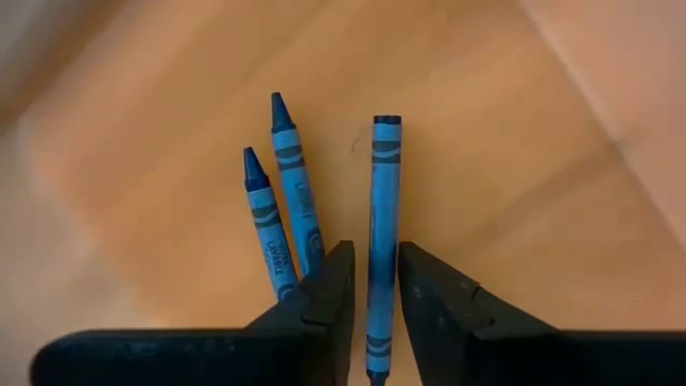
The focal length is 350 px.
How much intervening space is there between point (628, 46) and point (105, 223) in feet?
0.589

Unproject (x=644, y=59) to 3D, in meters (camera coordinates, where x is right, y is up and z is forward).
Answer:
(0.078, 0.036, 0.089)

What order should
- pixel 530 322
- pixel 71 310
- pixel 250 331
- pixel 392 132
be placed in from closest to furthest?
pixel 250 331
pixel 530 322
pixel 392 132
pixel 71 310

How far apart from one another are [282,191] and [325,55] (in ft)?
0.142

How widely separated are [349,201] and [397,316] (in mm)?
42

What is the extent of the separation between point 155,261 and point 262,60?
85 mm

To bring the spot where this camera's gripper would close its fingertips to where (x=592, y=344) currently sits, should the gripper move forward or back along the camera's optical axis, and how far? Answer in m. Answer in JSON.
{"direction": "back", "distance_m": 0.075}

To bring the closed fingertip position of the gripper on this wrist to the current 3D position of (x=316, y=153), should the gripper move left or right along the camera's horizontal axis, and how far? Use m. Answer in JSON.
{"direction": "left", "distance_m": 0.019}

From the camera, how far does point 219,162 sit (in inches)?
4.65

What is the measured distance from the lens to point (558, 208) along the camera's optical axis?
0.100 metres

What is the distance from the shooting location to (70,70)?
11.9 centimetres

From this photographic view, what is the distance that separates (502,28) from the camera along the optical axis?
0.094m

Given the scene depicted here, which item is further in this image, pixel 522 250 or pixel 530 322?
pixel 522 250

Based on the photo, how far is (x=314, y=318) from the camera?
0.198ft

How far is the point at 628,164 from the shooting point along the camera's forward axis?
0.309 ft

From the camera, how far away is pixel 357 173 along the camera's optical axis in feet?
0.358

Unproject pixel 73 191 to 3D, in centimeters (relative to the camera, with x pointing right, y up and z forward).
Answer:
(-10.6, 0.2, 13.3)

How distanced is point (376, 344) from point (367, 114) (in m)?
0.069

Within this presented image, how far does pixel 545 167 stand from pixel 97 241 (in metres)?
0.162

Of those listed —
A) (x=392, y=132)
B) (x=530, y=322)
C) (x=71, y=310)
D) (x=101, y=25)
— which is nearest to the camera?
(x=530, y=322)

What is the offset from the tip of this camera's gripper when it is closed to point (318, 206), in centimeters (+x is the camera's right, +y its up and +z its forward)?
(-1.9, 1.6, 0.5)

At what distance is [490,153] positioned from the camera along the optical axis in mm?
101

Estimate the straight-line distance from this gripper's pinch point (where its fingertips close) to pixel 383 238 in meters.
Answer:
0.014

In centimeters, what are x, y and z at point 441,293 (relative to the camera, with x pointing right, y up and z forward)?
(1.9, -2.0, 7.1)

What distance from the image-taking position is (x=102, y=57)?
4.64 inches

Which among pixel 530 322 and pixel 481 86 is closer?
pixel 530 322
